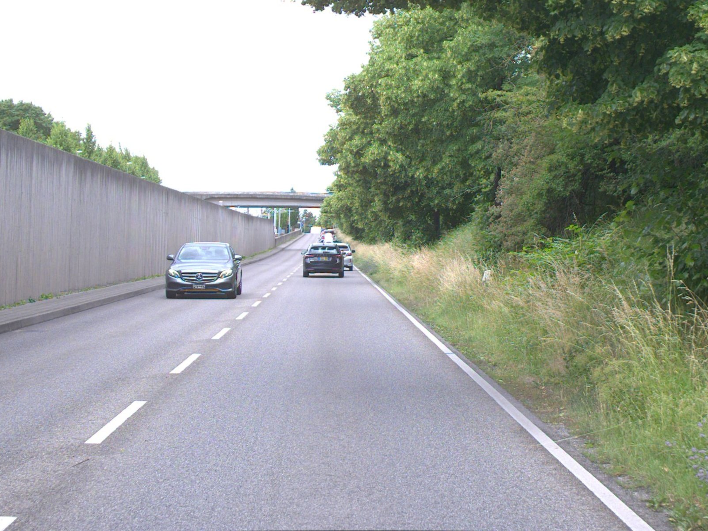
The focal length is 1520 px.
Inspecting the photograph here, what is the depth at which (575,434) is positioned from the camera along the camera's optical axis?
483 inches

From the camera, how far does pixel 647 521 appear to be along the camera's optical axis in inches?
331

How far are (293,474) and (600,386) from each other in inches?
184

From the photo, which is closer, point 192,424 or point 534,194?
point 192,424

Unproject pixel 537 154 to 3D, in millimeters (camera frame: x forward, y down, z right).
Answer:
(31450, -2297, 3810)

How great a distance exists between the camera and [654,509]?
8.81 metres

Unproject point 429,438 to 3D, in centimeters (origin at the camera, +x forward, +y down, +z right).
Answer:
(1181, 134, 58)

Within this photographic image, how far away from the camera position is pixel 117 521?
8210 mm

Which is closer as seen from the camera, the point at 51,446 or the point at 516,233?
the point at 51,446

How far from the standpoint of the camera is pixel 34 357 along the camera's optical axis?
19.1m

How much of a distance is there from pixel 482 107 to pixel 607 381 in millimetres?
23448

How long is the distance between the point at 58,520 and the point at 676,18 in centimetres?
745

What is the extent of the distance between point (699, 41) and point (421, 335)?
452 inches

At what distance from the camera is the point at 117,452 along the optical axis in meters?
11.1

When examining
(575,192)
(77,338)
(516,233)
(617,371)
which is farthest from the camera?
(516,233)

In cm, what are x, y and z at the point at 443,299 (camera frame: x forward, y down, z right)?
(3561, 79, 210)

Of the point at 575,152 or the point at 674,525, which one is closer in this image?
the point at 674,525

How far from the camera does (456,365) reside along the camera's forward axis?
1875cm

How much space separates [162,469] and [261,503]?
4.41 ft

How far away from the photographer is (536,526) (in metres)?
8.26

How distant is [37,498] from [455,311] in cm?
2156

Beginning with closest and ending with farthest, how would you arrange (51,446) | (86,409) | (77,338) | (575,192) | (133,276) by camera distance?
(51,446) < (86,409) < (77,338) < (575,192) < (133,276)

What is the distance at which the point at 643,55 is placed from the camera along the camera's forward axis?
1426cm
